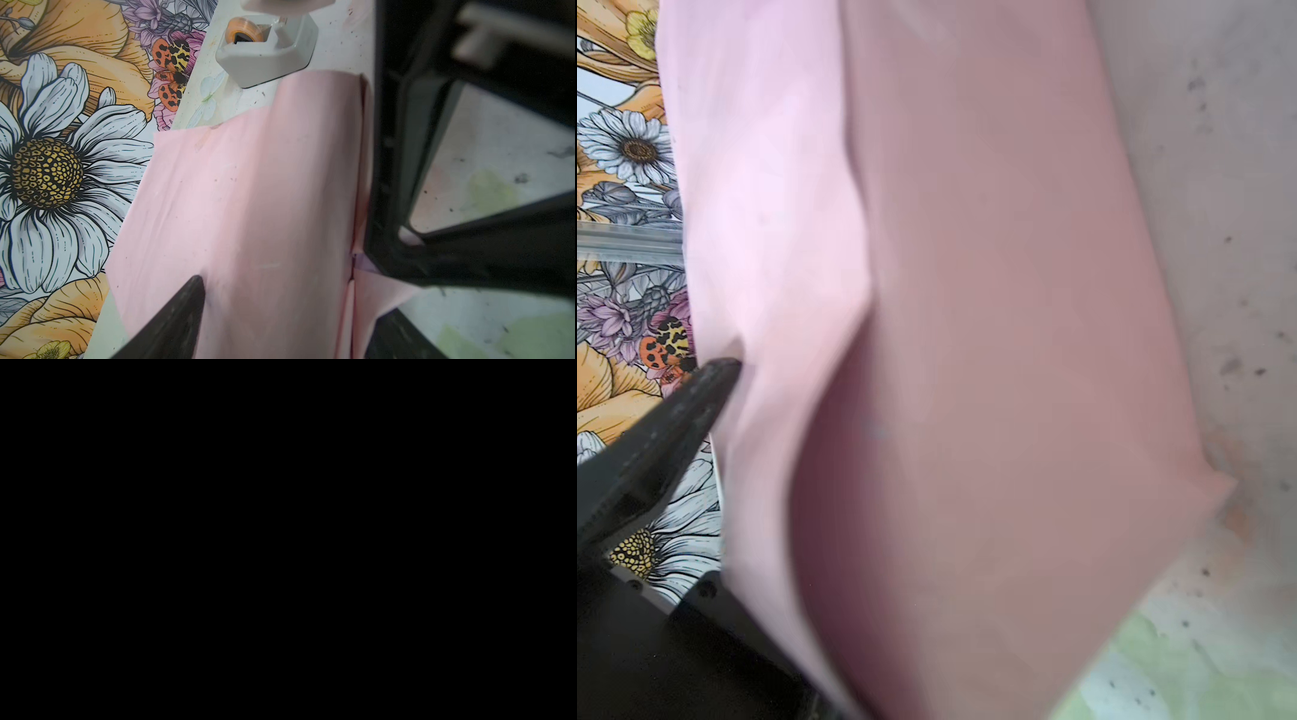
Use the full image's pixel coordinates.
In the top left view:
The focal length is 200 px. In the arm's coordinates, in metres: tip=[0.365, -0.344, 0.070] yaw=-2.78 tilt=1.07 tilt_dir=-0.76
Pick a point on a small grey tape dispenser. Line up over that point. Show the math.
Small grey tape dispenser: pixel (267, 47)
Going straight down, the gripper lands at: (331, 285)
Error right in the image ≈ -0.029 m
Error up in the image ≈ 0.212 m
Image right, in the arm's axes = (cos(yaw), sin(yaw)) = (cos(-2.78), sin(-2.78)) = (-0.935, -0.354)
Image up, in the arm's axes = (-sin(yaw), cos(yaw)) = (0.354, -0.935)
Move = error right · image right + error up · image up = -0.029 · (-0.935, -0.354) + 0.212 · (0.354, -0.935) = (0.102, -0.188) m
New position = tip + move = (0.365, -0.344) + (0.102, -0.188) = (0.467, -0.532) m
Length of the move = √(0.102² + (-0.188)²) = 0.214 m
Lined up before moving (within 0.02 m)? 0.214 ≥ 0.02, so no
